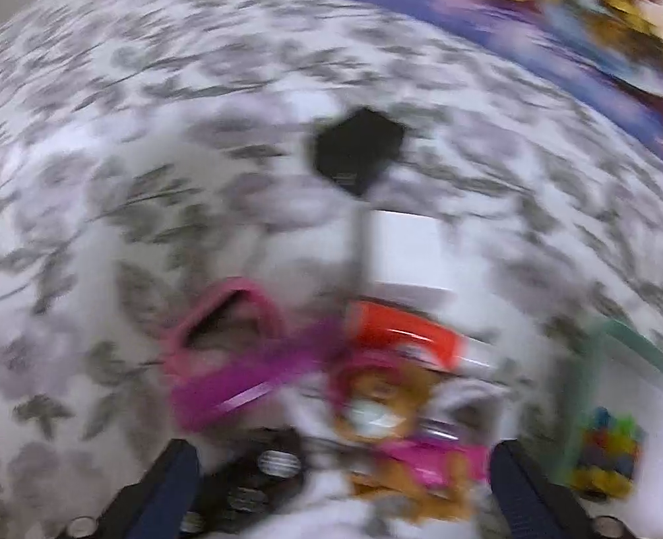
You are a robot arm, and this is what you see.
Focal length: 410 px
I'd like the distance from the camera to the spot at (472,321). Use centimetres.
About 20.4 cm.
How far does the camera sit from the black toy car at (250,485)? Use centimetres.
About 13.0 cm.
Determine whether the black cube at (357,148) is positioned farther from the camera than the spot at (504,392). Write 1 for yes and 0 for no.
1
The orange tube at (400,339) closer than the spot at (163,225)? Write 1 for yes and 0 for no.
1
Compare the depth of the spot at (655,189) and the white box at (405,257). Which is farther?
The spot at (655,189).
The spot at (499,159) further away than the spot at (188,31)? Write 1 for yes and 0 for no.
0
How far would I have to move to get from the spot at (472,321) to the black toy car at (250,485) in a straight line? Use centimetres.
About 13.8 cm.
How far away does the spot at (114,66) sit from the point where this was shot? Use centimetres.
About 29.5 cm.
